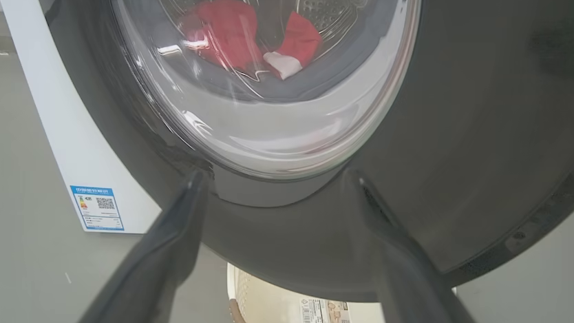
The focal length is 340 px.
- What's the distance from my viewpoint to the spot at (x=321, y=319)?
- around 0.561 m
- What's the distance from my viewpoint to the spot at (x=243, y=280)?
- around 0.523 m
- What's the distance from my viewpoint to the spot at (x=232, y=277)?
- around 0.434 m
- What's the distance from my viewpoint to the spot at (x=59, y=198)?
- around 0.686 m
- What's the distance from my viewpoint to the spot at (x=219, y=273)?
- around 0.604 m
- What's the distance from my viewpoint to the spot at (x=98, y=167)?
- around 0.513 m
